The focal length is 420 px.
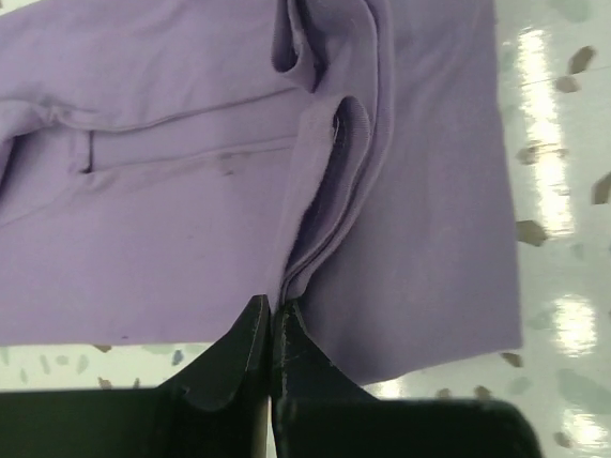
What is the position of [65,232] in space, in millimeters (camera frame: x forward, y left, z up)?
(287, 168, -3)

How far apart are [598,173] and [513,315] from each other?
78 mm

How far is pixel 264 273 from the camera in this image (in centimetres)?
24.2

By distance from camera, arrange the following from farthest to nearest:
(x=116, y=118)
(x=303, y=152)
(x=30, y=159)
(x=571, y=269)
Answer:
(x=30, y=159)
(x=116, y=118)
(x=571, y=269)
(x=303, y=152)

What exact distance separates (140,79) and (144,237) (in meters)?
0.102

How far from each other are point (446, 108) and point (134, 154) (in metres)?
0.192

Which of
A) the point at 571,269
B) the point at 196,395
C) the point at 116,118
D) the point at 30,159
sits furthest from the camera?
the point at 30,159

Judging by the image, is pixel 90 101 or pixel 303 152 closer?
pixel 303 152

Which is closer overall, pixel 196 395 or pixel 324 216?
pixel 196 395

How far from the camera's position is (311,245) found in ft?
0.581

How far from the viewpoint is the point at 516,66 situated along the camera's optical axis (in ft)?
0.684

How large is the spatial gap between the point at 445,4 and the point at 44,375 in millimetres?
347

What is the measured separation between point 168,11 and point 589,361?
0.307 m

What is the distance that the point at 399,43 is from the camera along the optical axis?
0.679 feet

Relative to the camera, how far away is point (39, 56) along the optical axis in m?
0.294

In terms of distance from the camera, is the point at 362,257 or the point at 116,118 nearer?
the point at 362,257

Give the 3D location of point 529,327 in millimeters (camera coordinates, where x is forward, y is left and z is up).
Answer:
(206, -111, -49)

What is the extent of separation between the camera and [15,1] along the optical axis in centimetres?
30.2

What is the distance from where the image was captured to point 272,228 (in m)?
0.240

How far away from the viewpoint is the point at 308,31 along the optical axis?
0.618ft

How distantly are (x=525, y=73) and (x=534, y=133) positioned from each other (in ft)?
0.099

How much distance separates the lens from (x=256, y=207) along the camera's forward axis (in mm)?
245

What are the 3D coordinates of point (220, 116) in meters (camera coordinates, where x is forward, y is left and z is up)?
(0.253, 0.051, 0.068)
